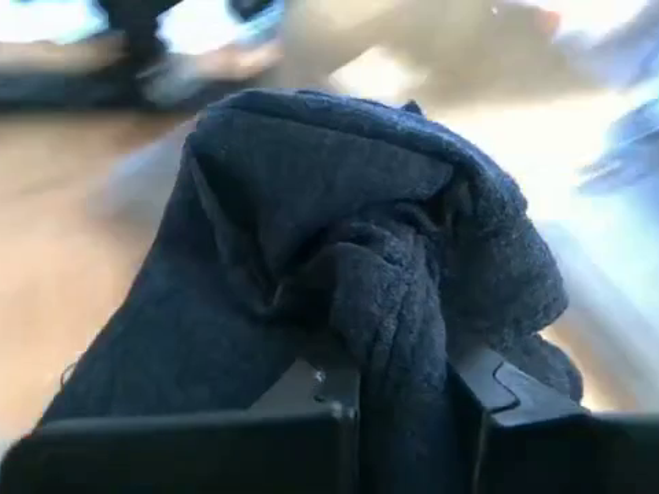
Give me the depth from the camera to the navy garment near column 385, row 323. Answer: 8.1 centimeters
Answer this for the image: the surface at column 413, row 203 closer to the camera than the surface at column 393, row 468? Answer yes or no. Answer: no
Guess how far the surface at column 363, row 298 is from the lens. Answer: 8.5 centimeters
